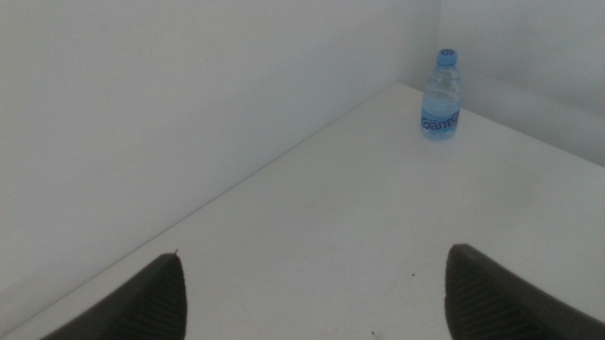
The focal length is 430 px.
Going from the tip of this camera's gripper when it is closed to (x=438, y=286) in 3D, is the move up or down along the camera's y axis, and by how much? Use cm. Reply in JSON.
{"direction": "down", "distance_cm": 12.3}

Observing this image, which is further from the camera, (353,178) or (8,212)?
(353,178)

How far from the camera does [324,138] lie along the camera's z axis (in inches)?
32.12

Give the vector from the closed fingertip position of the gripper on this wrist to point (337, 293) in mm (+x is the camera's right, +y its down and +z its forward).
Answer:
(37, 136, 461)

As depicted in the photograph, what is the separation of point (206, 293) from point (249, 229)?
0.119 m

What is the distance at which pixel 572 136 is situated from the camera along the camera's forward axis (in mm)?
845

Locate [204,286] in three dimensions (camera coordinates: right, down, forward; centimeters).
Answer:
(-14.7, 16.5, 61.8)

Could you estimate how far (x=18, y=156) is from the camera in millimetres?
499

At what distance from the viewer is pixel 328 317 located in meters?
0.556

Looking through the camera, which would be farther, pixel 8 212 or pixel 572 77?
pixel 572 77

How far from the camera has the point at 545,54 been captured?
0.801 meters

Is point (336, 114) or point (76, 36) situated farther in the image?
point (336, 114)

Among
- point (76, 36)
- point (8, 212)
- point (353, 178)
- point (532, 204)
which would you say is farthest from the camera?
point (353, 178)

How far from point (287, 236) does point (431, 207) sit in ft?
0.742

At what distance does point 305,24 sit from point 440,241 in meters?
0.393

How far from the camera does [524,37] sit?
0.818 metres

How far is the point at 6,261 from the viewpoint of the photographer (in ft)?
1.819

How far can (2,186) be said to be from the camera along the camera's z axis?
0.504 m

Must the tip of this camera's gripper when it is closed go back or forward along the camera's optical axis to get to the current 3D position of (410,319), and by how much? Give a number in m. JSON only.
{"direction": "forward", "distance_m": 0.421}

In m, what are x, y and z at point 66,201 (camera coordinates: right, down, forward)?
(-0.317, 0.039, 0.567)

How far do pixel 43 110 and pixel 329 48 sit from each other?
1.472 feet

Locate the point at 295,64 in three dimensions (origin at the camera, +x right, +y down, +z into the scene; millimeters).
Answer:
(-19, -179, 713)

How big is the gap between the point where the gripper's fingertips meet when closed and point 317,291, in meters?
0.486

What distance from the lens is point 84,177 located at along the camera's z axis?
0.566 metres

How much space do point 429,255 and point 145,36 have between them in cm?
47.2

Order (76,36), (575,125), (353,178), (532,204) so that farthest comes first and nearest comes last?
1. (575,125)
2. (353,178)
3. (532,204)
4. (76,36)

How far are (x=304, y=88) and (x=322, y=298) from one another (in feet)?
1.207
